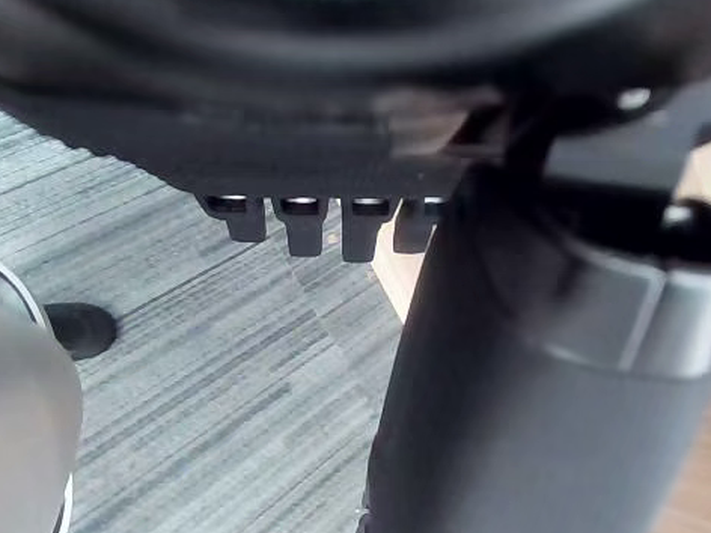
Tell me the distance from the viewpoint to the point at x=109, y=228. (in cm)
54.0 cm from the camera.
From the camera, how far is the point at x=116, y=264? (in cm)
The depth is 54.0 cm.
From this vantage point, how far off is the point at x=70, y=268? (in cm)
Close to 51.8 cm.
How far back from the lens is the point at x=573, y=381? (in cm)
4.5 cm, roughly.
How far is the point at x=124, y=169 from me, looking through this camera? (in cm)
Close to 55.4 cm.
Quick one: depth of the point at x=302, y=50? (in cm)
I'd say 4.4 cm.
